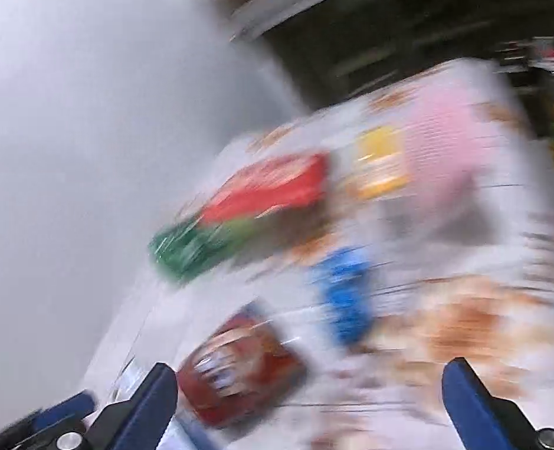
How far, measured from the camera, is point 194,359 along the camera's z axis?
0.246m

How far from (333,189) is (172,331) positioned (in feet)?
0.869

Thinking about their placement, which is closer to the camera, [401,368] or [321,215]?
[401,368]

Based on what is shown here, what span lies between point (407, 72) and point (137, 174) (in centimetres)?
117.4

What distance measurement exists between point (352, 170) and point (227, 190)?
6.40 inches

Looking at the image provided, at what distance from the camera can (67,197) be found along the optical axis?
534mm

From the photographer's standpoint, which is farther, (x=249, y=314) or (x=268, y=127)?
(x=268, y=127)

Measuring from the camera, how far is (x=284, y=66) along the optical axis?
120.1 centimetres

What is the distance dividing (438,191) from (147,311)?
1.351 ft

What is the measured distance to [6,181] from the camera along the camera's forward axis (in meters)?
0.446

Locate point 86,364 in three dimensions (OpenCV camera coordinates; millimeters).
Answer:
(-300, 203, 477)

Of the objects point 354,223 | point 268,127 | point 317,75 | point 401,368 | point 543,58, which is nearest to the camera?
point 401,368

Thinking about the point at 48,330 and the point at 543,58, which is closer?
the point at 48,330

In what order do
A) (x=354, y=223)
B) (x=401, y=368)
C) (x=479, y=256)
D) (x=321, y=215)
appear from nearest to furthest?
(x=401, y=368), (x=479, y=256), (x=354, y=223), (x=321, y=215)

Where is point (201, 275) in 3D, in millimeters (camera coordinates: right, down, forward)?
(-101, 66, 475)

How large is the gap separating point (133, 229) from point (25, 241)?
0.698 feet

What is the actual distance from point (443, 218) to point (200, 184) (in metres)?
0.581

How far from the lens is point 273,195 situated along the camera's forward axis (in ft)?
1.279

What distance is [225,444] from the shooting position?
24.9cm

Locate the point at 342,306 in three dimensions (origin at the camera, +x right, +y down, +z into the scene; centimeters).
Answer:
(4.7, 5.9, 25.5)

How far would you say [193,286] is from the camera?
467 mm

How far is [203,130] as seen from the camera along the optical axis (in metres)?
0.865

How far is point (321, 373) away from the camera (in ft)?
0.834
